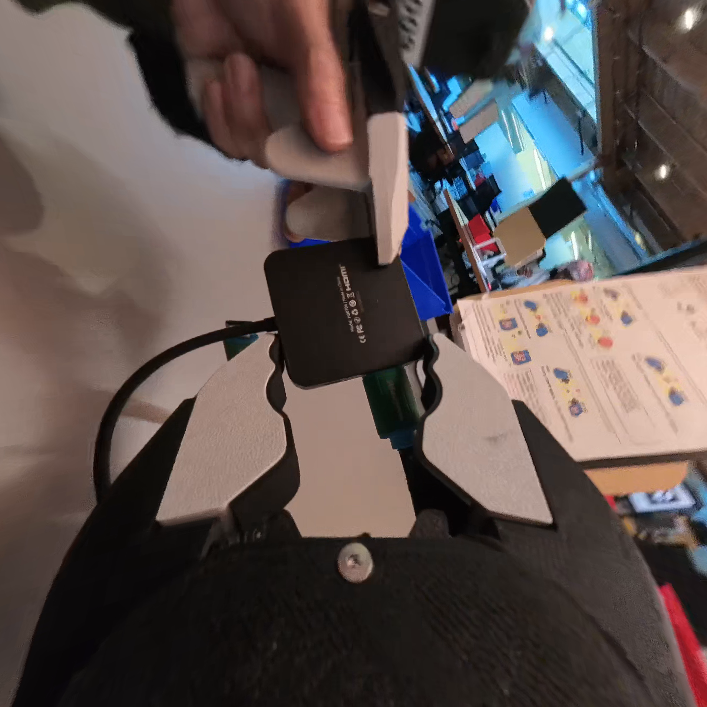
Input: checking depth order, the printed instruction sheet near (588, 356) or the pale table near (95, 229) nearer the camera?
Output: the pale table
Input: Please report the distance between the lens and the spot at pixel (666, 94). (in centimeters) A rough figure will do.
Output: about 437 cm
Input: Estimate how far from the lens the spot at pixel (658, 357) is. (in centimeters) A rough figure will do.
Output: about 44 cm
Input: What is the depth value of the spot at pixel (645, 129) in centimeters? A rough figure will do.
Output: about 481 cm
Input: what is distance of the spot at pixel (328, 82) to the camera
(in centimeters) A rough figure will do.
Output: about 12 cm
Input: Along the viewing direction, how far away is the spot at pixel (466, 104) in centimeters? A rough figure will do.
Output: about 240 cm
Input: Report the depth value at the spot at pixel (301, 297). (in centimeters) A rough figure will do.
Output: about 13 cm
